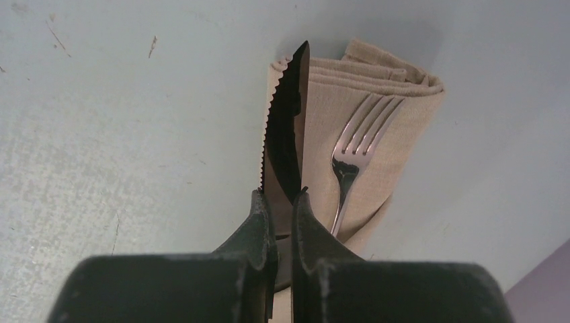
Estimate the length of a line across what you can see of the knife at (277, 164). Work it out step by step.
True size ≈ 1.8 cm
Opposite edges: (262, 164), (301, 166)
Size in the image = √((301 - 262)² + (166 - 164)²) = 39 px
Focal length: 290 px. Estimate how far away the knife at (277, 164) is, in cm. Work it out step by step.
Distance = focal length × true size / size in the image = 290 × 1.8 / 39 = 13.4 cm
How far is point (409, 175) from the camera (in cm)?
22.6
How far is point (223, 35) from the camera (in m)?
0.14
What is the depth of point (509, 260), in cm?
33.5
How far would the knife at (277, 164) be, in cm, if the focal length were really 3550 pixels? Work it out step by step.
Distance = focal length × true size / size in the image = 3550 × 1.8 / 39 = 163.8 cm
